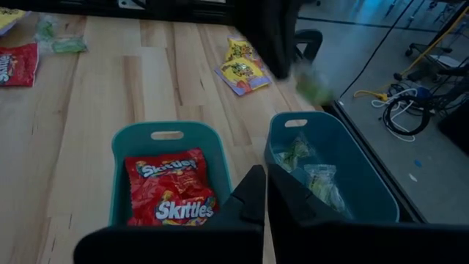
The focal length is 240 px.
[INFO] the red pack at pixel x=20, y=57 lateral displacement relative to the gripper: left: 31.5 centimetres
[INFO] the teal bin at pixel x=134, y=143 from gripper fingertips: 18.0 centimetres
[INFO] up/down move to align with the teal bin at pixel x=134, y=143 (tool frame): down: 4.0 centimetres
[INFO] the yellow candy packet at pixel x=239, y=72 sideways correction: left: 0.6 centimetres
